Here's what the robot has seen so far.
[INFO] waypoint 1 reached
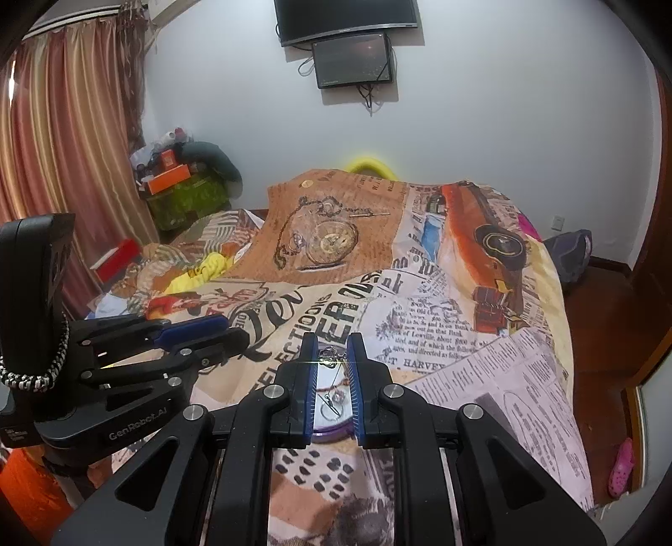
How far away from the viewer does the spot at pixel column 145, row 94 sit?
about 4.5 ft

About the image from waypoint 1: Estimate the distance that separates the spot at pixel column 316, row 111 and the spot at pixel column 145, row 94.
about 5.3 ft

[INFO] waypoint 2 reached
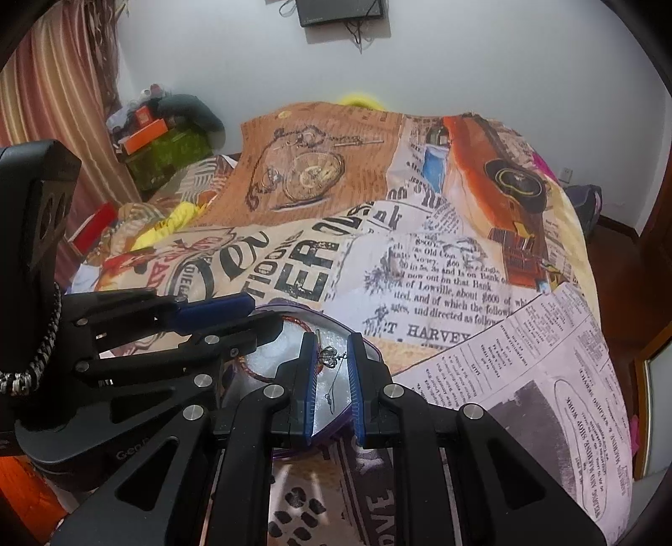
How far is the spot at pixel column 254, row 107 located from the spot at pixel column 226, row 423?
about 5.3 ft

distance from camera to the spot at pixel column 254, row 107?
about 4.1 ft

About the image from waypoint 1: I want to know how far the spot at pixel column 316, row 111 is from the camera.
about 4.1 ft

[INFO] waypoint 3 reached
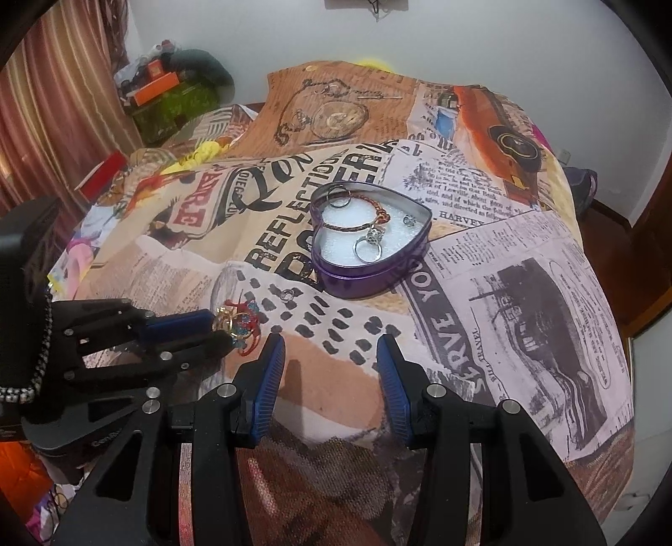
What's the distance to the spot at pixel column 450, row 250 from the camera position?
about 0.7 ft

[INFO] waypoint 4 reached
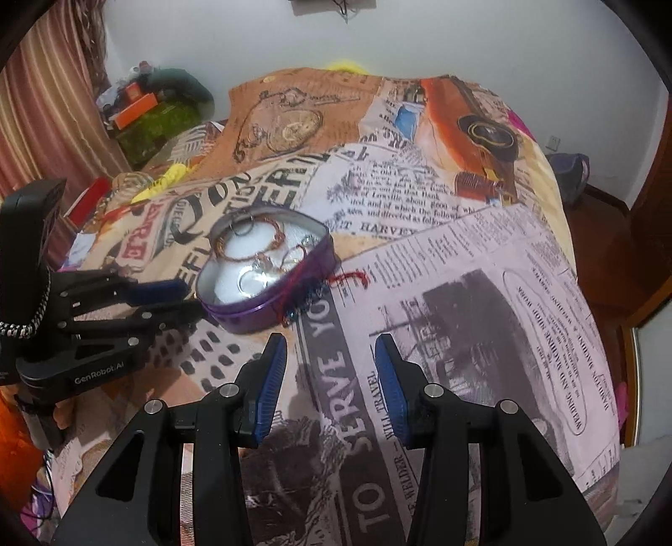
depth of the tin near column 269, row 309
about 0.5 ft

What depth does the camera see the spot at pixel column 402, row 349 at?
about 0.5 ft

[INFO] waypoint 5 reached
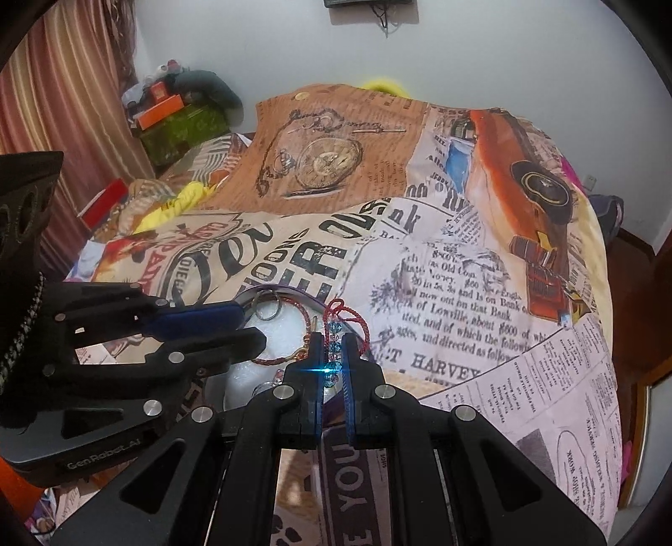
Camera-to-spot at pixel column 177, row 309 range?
about 0.4 ft

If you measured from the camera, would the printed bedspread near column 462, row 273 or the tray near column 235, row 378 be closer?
the tray

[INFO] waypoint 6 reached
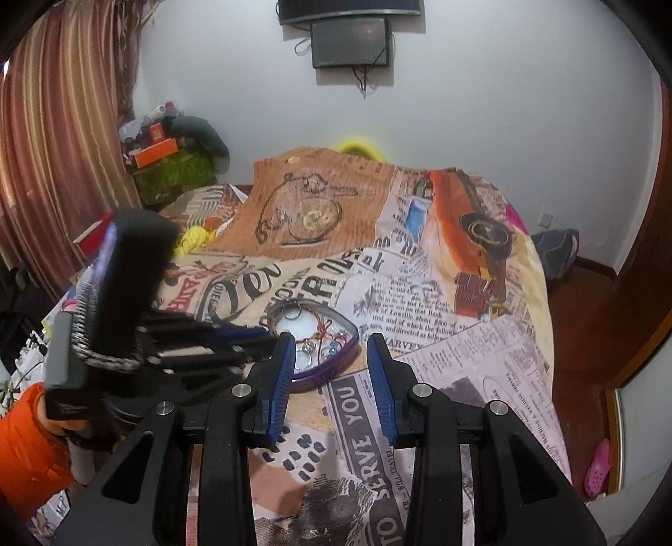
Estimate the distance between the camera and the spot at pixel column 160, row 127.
about 3.6 ft

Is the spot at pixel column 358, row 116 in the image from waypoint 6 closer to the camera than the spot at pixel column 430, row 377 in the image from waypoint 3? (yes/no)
no

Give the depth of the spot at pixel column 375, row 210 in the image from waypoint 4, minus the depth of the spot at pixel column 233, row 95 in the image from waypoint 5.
-3.3 ft

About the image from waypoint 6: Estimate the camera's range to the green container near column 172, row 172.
about 4.2 ft

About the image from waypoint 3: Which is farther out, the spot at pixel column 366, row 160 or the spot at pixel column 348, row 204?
the spot at pixel column 366, row 160

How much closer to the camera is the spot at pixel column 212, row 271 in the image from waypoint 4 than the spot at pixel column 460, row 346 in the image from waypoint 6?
0.3 ft

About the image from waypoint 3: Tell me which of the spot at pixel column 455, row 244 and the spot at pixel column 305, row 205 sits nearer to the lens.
the spot at pixel column 455, row 244

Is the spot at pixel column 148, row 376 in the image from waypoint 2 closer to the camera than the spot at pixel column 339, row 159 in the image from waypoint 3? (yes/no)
yes

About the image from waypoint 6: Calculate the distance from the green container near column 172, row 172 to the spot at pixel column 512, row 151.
about 6.4 ft

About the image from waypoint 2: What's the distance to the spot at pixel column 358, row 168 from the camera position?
about 1.4 ft

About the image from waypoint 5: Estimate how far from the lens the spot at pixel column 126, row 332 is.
about 0.3 ft

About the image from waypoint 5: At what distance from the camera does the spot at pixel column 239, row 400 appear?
about 0.4 ft

